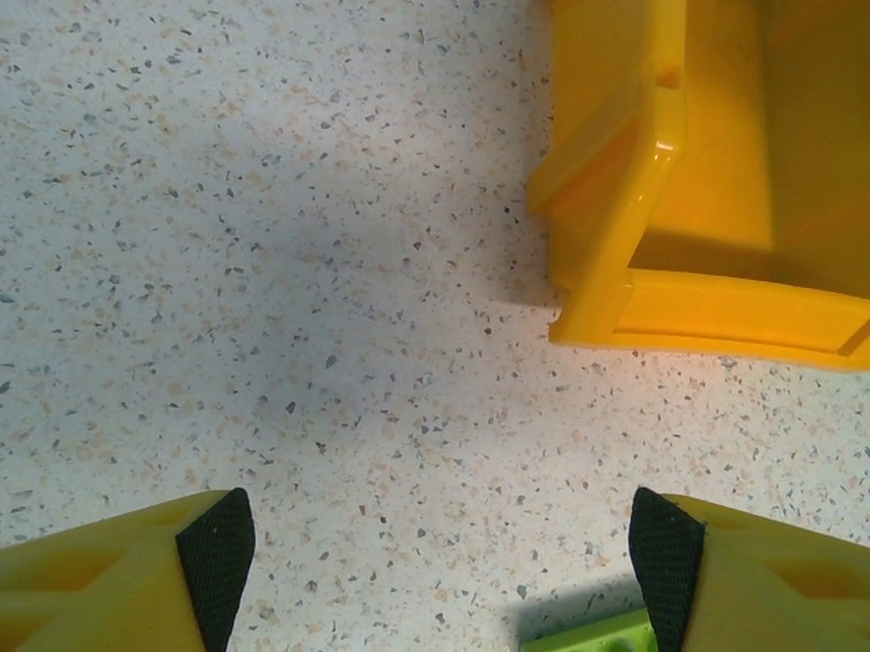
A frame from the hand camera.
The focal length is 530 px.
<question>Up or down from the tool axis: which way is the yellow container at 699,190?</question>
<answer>up</answer>
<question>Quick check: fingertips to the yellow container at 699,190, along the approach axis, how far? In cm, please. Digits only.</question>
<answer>14.7</answer>
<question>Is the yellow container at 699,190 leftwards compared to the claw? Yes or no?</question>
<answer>no</answer>
